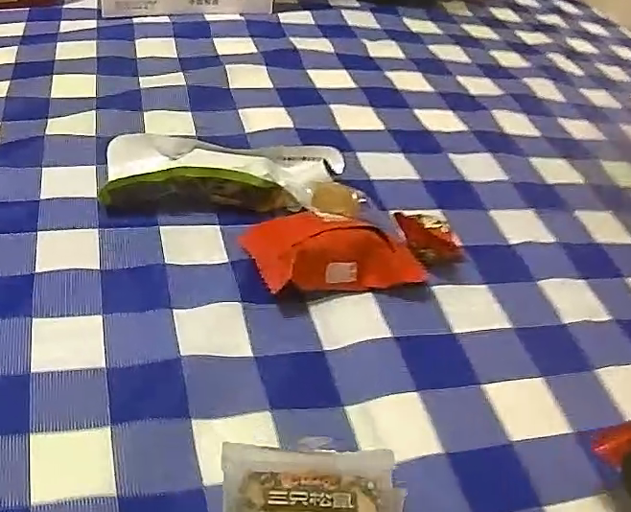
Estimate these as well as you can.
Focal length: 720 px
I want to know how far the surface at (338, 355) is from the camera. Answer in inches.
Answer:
10.5 inches
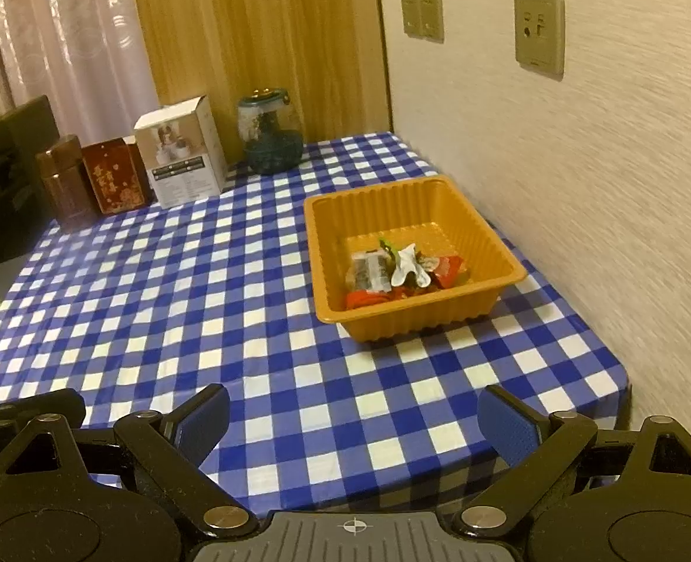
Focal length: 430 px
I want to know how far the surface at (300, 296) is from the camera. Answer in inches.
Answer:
21.6 inches
